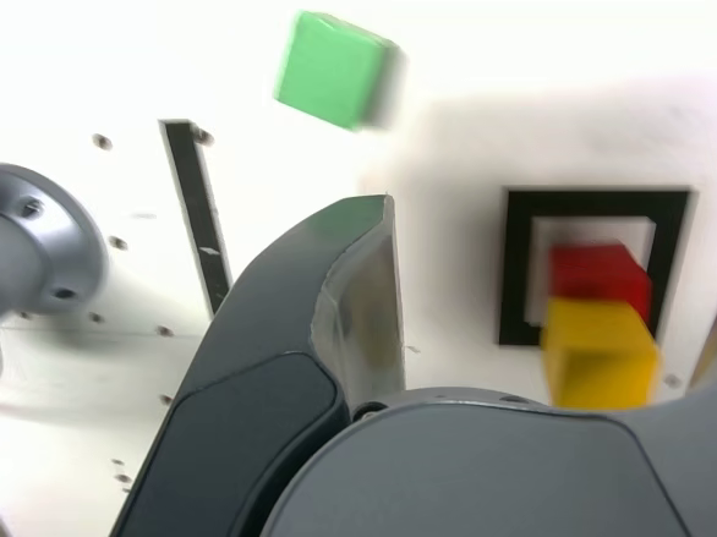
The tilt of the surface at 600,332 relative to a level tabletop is 89 deg.
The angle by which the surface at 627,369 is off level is 3 deg.
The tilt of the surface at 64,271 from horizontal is 33 deg.
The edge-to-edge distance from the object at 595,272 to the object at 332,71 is 4.8 inches.
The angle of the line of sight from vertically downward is 31 deg.
